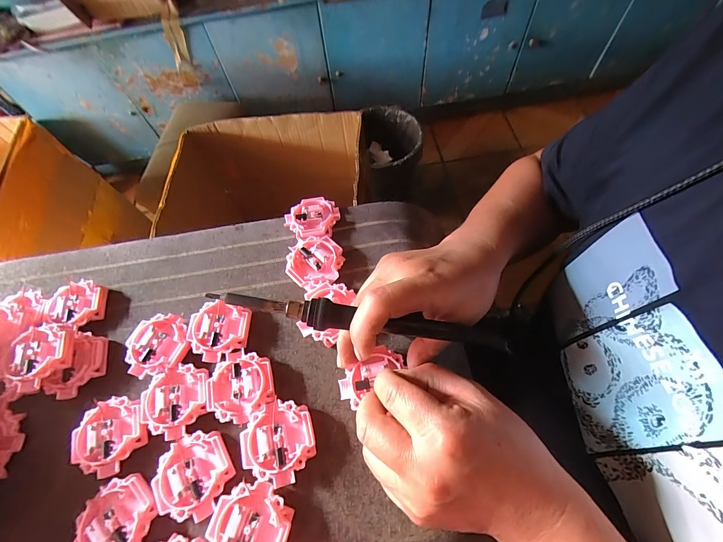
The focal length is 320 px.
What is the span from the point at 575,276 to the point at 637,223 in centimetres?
6.6

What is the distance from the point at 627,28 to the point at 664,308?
152.8cm

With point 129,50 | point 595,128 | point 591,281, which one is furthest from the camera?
point 129,50

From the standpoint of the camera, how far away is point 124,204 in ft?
3.35

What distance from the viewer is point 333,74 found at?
3.887 feet

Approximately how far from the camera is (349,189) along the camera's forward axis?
906mm

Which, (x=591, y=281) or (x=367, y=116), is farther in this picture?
(x=367, y=116)

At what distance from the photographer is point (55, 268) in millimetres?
345

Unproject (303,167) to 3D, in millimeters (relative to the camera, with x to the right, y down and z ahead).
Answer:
(-145, -258, 805)

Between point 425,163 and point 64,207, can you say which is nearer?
point 64,207

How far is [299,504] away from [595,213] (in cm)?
31.9

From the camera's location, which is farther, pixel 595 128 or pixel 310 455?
pixel 595 128

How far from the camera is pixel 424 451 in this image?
177 mm

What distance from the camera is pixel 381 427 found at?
7.68 inches

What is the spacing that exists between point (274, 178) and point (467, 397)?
753mm

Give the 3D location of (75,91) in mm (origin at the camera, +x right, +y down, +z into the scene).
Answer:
(-914, -575, 1039)

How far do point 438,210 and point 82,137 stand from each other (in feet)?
4.35

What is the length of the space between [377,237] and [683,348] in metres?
0.23

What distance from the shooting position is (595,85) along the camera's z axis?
1.28 meters

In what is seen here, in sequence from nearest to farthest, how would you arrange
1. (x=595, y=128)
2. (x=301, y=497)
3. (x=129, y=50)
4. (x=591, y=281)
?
(x=301, y=497)
(x=591, y=281)
(x=595, y=128)
(x=129, y=50)

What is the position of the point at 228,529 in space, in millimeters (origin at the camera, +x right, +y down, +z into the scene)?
(-87, 169, 212)

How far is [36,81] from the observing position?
1.00 meters

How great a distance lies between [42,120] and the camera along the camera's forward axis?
43.57 inches
